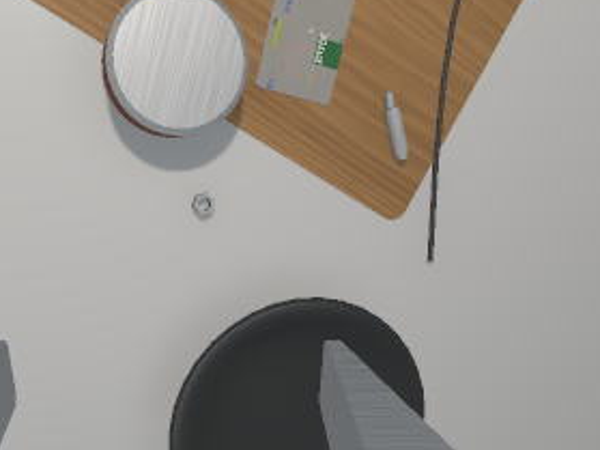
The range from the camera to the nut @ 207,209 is 40.6 cm.
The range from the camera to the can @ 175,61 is 36.1 cm.
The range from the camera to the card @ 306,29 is 42.6 cm.
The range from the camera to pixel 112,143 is 38.5 cm.
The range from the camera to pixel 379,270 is 46.8 cm.
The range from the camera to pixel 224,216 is 41.8 cm.
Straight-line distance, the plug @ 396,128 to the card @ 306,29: 9.1 cm.
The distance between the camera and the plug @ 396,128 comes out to 44.9 cm.
